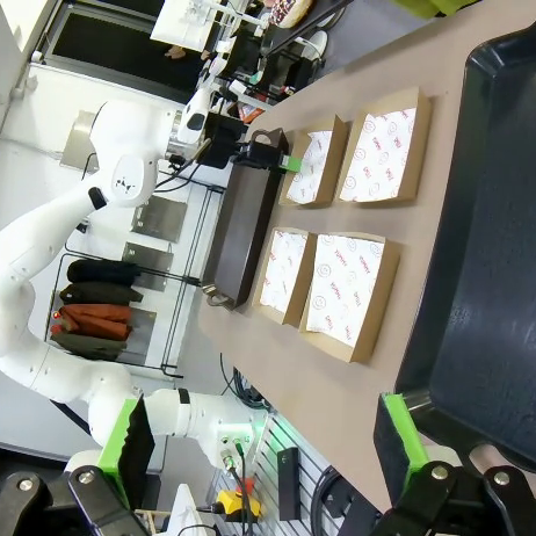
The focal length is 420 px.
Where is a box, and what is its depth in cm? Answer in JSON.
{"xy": [333, 279], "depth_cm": 54.2}
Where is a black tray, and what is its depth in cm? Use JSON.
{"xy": [513, 364], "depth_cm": 28.8}
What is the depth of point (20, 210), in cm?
357.9
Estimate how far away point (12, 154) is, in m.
3.477
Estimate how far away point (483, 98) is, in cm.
35.3
